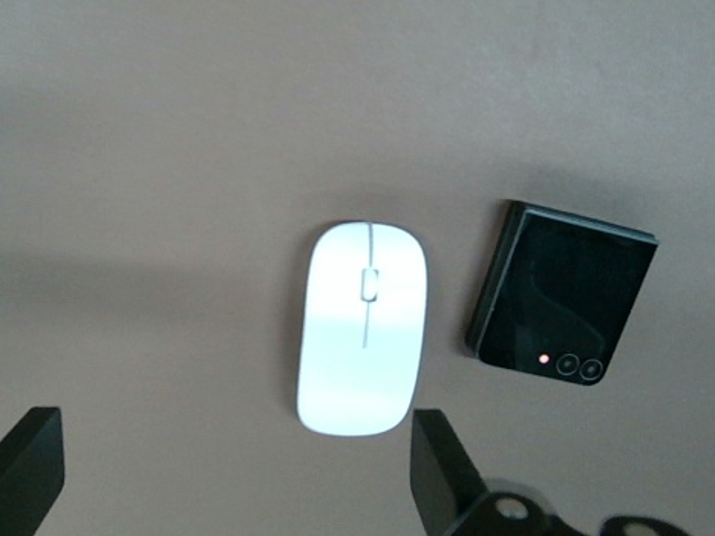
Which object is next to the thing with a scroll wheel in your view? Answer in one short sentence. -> A folded black flip phone lies to the right of it.
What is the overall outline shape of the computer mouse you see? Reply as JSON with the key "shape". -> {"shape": "elongated rounded oval"}
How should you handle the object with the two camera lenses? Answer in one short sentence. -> Grip it gently by its edges and avoid pressing on the lenses or the glossy surface.
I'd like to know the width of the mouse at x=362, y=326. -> 0.059 metres
